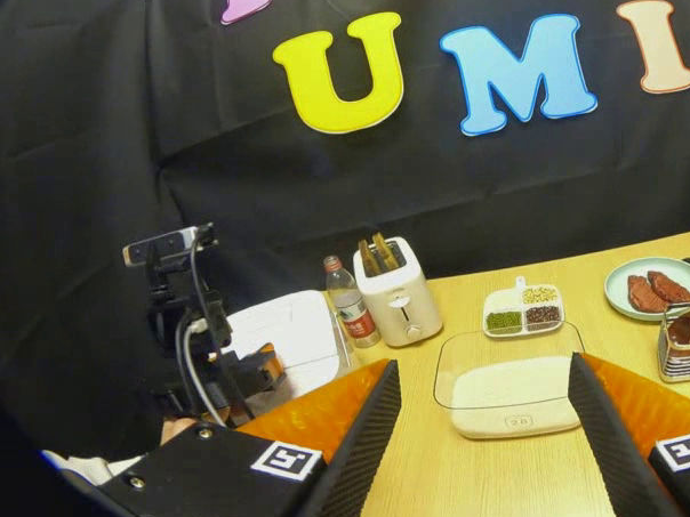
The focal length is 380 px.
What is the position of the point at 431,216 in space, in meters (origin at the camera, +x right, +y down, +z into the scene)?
(0.213, -0.119, 0.889)

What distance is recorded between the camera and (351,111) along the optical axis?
2.642 feet

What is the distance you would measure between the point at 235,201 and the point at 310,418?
938 mm

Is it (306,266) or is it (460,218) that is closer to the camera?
(460,218)

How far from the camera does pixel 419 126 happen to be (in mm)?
793

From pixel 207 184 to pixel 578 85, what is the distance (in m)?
1.00

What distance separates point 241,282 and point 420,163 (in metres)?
0.65

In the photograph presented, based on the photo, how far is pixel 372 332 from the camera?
28.24 inches

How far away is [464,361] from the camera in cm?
59.7

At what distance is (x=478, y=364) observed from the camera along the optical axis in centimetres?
57.5

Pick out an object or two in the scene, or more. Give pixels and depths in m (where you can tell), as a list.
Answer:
- wooden table (521, 489)
- chopstick holder (688, 356): 0.308 m
- rice tray (524, 312): 0.627 m

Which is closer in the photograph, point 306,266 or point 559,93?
point 559,93

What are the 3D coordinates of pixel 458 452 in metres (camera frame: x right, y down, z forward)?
(0.124, 0.309, 0.428)

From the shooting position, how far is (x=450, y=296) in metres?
0.79

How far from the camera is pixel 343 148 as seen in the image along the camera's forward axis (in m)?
0.86

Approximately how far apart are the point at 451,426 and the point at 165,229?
891mm

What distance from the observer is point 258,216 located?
0.99m

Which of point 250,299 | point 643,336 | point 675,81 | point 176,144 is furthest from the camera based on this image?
point 250,299
